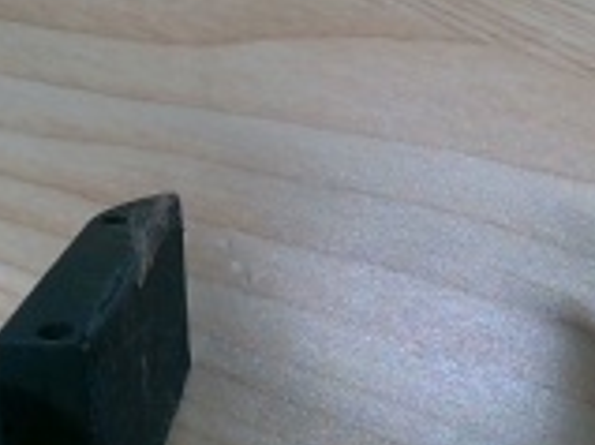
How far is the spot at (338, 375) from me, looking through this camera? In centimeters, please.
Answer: 10.7 centimeters.
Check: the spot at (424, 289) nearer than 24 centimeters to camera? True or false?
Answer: True.
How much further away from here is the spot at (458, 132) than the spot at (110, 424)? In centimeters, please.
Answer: 5.6 centimeters.
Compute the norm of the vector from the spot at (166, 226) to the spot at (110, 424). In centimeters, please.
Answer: 2.6 centimeters.
